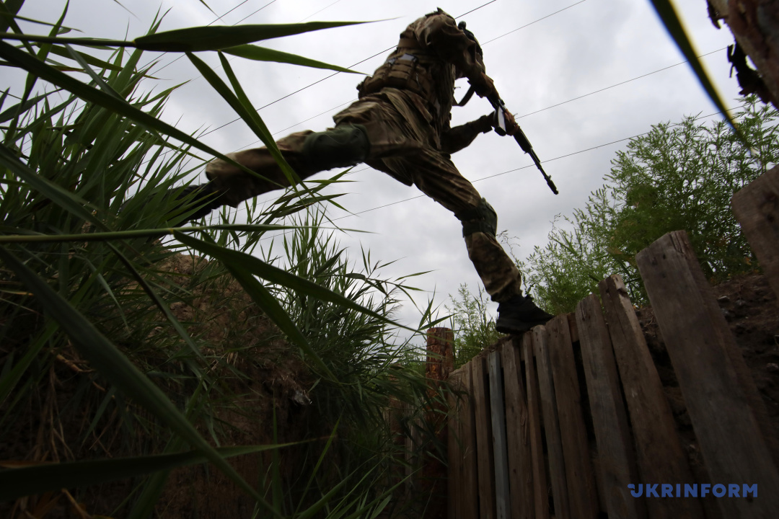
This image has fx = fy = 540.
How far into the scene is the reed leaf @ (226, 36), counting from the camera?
I'd say 74.3 centimetres.

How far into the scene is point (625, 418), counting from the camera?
I'd say 141.9 centimetres.

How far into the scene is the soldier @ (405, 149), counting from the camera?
I'd say 217.5 centimetres.

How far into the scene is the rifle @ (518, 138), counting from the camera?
I'd say 303.7 centimetres.

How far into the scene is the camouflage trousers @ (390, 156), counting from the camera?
I'd say 216.6 centimetres.

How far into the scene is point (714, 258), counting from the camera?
I'd say 183.8 centimetres.

